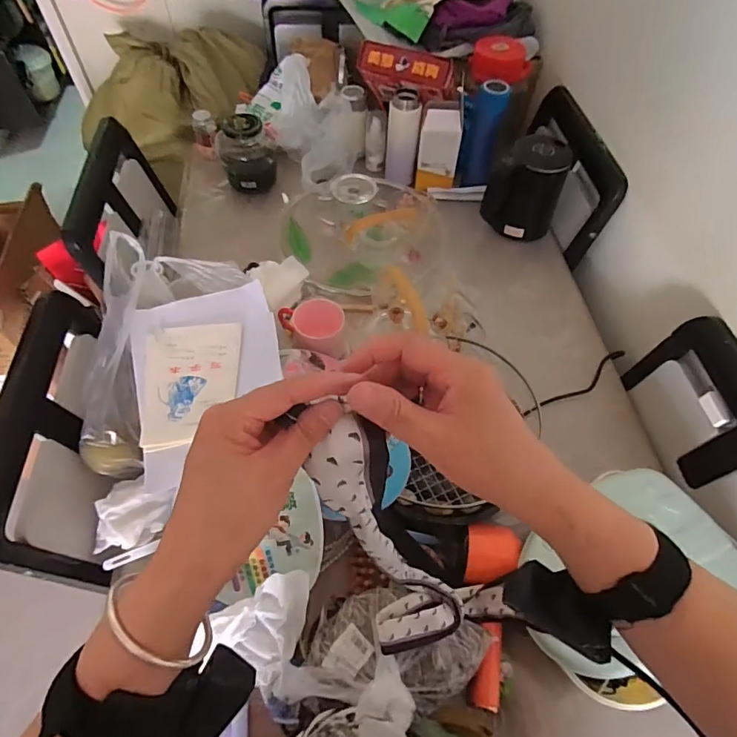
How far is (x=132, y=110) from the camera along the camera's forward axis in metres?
1.335

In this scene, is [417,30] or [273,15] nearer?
[417,30]

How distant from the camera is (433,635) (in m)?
0.527

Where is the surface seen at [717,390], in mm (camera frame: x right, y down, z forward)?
(490, 31, 672)

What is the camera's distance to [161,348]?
717 millimetres

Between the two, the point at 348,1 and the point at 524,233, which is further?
the point at 348,1

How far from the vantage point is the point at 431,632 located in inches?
20.66

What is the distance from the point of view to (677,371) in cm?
73.0

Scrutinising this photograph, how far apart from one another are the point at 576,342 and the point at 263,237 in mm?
735

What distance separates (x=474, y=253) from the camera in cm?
97.5

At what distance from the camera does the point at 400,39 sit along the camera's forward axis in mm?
1148

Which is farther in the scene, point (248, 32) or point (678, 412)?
point (248, 32)

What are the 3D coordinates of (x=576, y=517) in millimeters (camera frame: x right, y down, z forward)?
(113, 81, 261)

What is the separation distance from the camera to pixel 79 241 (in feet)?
2.564

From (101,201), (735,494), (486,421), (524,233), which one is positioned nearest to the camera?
(486,421)

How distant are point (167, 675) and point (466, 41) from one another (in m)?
1.300

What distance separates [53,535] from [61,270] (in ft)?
2.348

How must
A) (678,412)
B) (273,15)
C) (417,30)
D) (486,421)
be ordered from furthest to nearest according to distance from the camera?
1. (273,15)
2. (417,30)
3. (678,412)
4. (486,421)

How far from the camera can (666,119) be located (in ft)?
2.561

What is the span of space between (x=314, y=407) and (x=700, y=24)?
894mm

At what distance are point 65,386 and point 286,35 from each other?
4.252ft

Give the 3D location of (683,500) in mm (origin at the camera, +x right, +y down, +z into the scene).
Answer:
(396, 165, 602)
